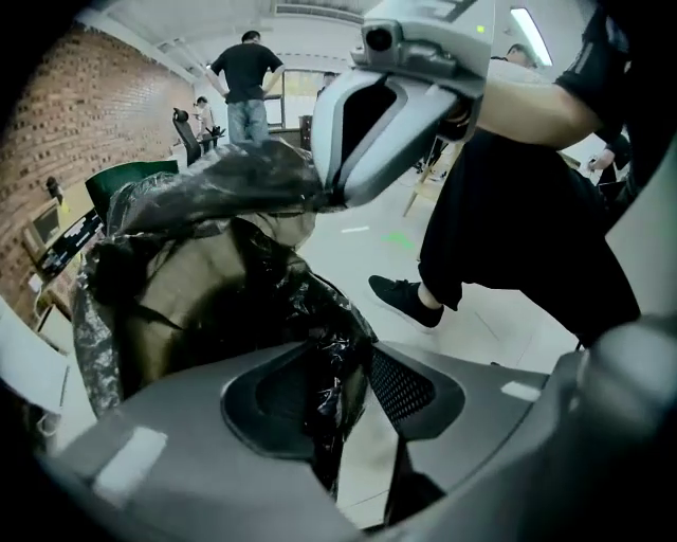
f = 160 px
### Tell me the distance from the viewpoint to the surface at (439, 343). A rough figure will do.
About 44 centimetres

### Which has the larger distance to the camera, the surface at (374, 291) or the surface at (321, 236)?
The surface at (321, 236)

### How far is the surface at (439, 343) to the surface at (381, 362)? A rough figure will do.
About 50 centimetres

